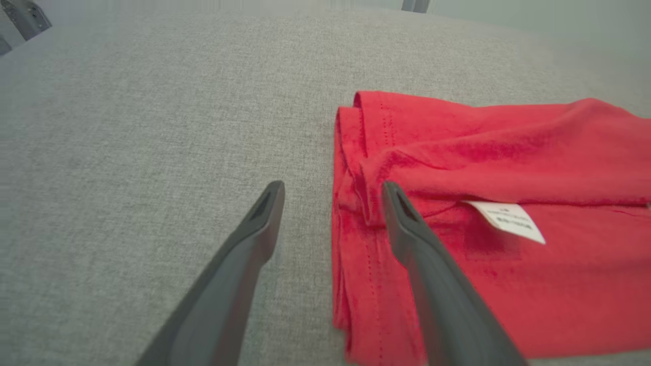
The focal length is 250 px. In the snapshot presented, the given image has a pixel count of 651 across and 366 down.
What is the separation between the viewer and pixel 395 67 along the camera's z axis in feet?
0.70

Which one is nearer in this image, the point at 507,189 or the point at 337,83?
the point at 507,189

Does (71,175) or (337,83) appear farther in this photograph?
(337,83)

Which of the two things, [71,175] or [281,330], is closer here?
[281,330]

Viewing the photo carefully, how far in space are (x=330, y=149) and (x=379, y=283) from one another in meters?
0.08

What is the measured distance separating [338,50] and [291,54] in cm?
4.4

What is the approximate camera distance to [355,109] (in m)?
0.15

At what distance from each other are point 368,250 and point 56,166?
0.18 metres

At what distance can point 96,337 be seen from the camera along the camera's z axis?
0.09 meters

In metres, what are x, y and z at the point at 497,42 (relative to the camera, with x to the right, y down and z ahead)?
(0.188, -0.142, 0.269)

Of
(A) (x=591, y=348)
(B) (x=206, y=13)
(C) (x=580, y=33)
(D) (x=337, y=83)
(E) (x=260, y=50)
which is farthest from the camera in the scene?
(C) (x=580, y=33)

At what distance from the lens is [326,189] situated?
0.14 metres

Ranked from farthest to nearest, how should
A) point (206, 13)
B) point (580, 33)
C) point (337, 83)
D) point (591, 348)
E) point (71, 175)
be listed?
1. point (580, 33)
2. point (206, 13)
3. point (337, 83)
4. point (71, 175)
5. point (591, 348)

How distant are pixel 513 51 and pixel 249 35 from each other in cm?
27.2

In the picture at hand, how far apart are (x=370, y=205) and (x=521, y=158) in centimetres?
10.2

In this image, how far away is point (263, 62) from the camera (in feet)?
0.67

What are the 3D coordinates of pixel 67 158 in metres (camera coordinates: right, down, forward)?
(-0.150, -0.007, 0.135)

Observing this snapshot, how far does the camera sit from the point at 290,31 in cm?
24.3

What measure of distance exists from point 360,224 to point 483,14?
77.0 centimetres

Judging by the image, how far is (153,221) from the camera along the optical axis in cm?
11.8

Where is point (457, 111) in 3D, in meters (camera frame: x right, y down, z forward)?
(0.084, -0.039, 0.160)

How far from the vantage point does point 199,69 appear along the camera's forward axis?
7.55 inches

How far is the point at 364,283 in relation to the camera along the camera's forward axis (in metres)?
0.10
